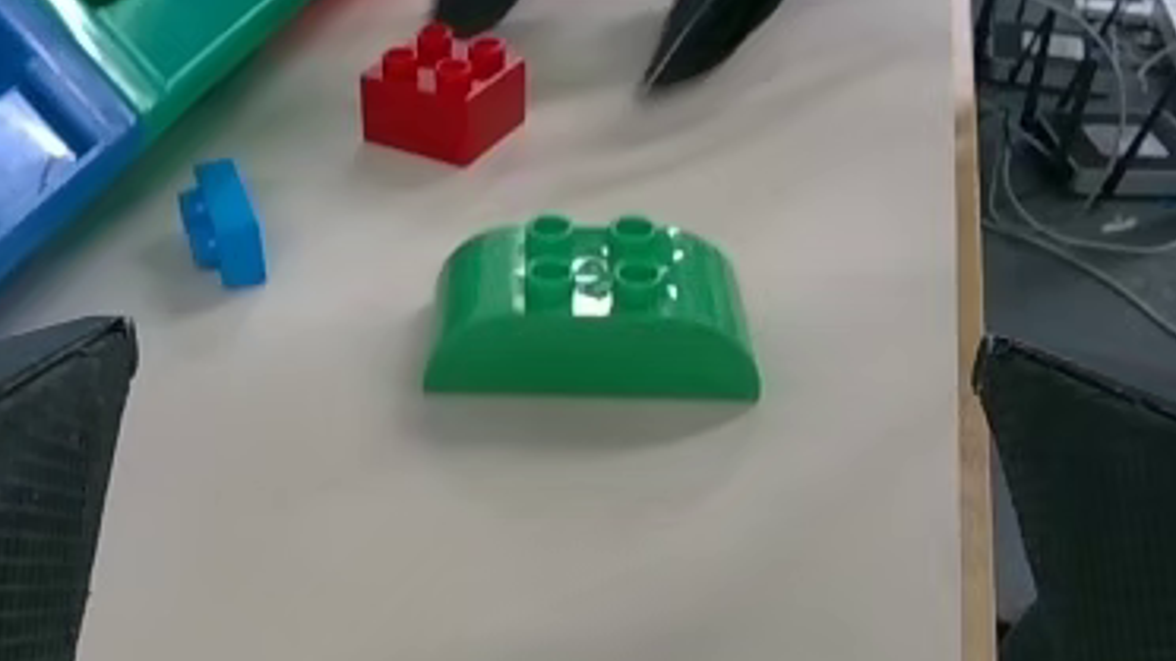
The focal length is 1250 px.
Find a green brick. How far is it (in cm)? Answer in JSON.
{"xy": [589, 311], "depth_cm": 23.0}
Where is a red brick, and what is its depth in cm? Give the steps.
Position in the image: (441, 96)
Edge pixels: (362, 77), (522, 111)
Size in pixels = √((522 - 362)² + (111 - 77)²) = 164 px
Physical size ≈ 4.3 cm
Depth = focal length × physical size / size in pixels = 1250 × 4.3 / 164 = 32.8 cm
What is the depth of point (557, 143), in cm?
32.2
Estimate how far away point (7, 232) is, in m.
0.23
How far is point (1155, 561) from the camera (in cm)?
7.7
